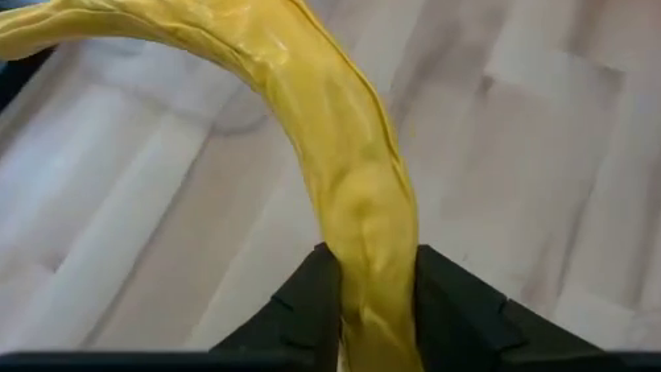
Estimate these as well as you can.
Q: How far is the spot at pixel (508, 28) from me, looking through this camera?
A: ~29.9 centimetres.
Q: Camera-to-spot at pixel (95, 213) range?
A: ~25.5 centimetres.
Q: Estimate the distance from the camera to the spot at pixel (34, 74).
A: ~28.7 centimetres.
Q: How far does the spot at pixel (445, 162) lie from the point of view of this shot?
A: ~26.5 centimetres.
Q: depth from camera for the spot at pixel (614, 176)
A: ~26.1 centimetres.
Q: In three-dimensional space, how far apart are the spot at pixel (445, 162) and the spot at pixel (636, 20)?
A: ~18.7 centimetres.
